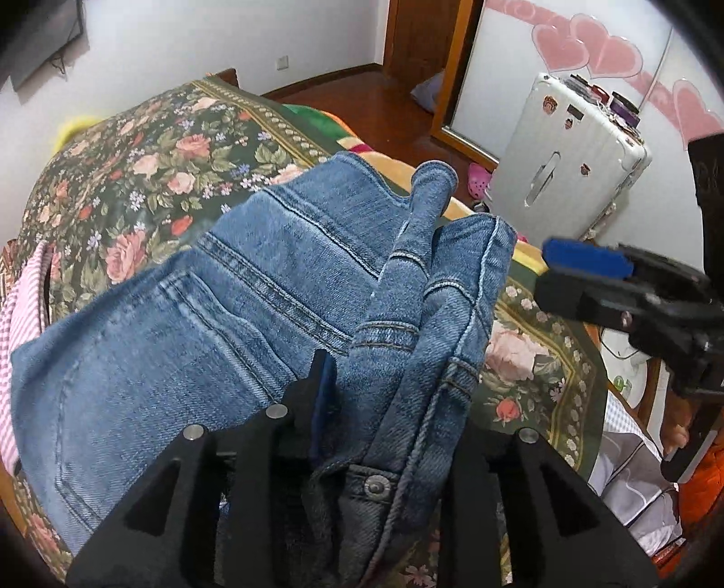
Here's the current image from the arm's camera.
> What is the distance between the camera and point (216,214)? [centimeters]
Somewhere near 25.2 centimeters.
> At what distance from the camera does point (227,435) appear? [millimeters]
Looks like 68 millimeters.
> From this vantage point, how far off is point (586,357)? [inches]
I'd estimate 7.6 inches.
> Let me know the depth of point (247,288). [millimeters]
It's 144 millimeters away.
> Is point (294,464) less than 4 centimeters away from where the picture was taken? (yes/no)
No
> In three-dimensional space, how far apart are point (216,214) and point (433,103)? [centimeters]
About 156.0 centimeters apart.
